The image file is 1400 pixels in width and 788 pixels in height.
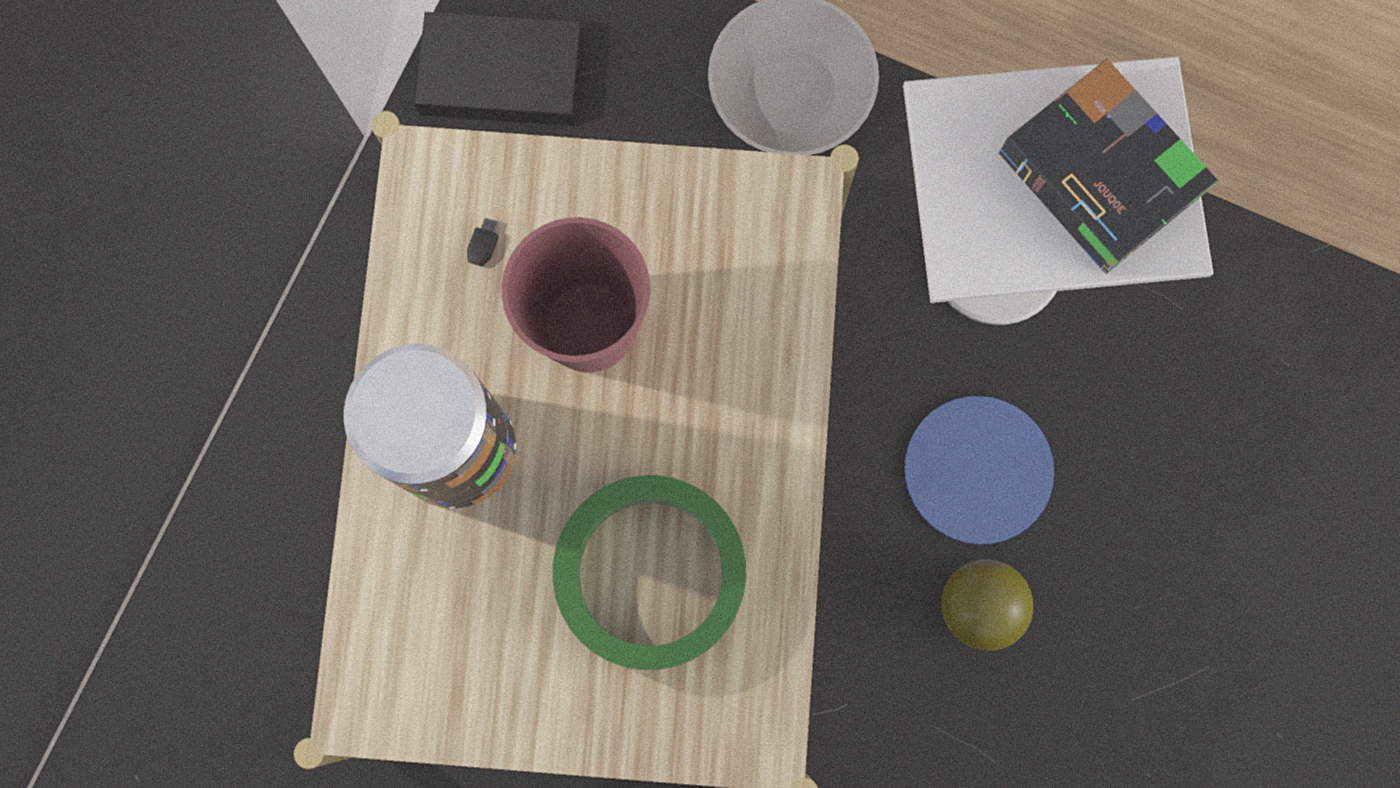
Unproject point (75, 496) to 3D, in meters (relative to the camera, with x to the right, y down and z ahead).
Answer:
(-0.678, 0.111, 1.635)

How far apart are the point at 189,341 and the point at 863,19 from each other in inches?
33.78

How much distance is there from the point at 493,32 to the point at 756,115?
18.7cm

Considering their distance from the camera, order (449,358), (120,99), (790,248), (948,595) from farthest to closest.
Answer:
(120,99) > (948,595) > (790,248) > (449,358)

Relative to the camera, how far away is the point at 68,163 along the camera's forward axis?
1339 millimetres

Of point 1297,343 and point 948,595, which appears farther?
point 1297,343

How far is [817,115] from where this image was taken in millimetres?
1030

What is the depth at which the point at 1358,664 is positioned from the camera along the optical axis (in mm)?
967

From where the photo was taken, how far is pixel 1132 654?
0.969 meters

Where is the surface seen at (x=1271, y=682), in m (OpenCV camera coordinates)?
(0.367, 0.185, 0.966)

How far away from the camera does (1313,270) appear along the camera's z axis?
3.325 ft

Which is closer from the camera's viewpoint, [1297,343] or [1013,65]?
[1297,343]

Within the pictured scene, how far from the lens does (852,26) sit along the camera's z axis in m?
1.012

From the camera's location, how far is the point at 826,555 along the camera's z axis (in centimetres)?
98.1

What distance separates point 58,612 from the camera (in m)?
1.720

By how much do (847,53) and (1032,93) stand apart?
208mm

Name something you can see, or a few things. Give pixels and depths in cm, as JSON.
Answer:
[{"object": "box", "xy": [499, 68], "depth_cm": 101.5}, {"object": "cup", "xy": [577, 292], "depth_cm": 82.7}]

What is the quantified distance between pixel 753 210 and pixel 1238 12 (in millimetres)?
544
